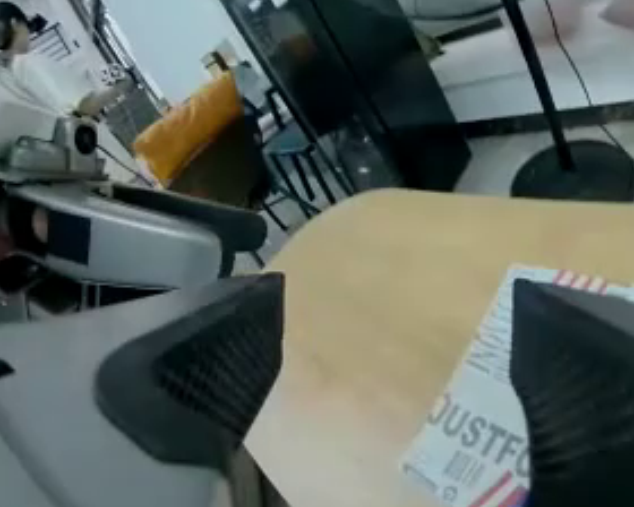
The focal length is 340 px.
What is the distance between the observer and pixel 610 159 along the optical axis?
0.747 meters

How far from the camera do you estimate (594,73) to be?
74.3 centimetres

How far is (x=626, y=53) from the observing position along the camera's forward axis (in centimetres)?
62.0

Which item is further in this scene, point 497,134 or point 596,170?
point 497,134

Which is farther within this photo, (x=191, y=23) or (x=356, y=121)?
(x=191, y=23)

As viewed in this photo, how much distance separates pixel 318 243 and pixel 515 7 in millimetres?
682

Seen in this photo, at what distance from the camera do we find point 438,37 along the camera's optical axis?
4.186ft

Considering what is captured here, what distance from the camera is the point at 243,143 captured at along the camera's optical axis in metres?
1.166

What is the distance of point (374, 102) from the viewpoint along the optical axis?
3.016ft

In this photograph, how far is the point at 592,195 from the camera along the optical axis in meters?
0.740

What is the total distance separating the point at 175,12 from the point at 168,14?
4.80 inches

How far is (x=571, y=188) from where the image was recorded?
791 mm

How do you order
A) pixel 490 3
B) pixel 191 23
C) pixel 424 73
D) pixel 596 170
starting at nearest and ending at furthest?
pixel 490 3
pixel 596 170
pixel 424 73
pixel 191 23

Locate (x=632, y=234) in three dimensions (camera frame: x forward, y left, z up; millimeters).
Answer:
(307, -360, -9)

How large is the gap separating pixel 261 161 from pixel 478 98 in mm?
891

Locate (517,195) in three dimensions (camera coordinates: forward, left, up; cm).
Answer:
(92.4, -60.1, 14.2)

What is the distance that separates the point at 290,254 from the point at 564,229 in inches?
20.68
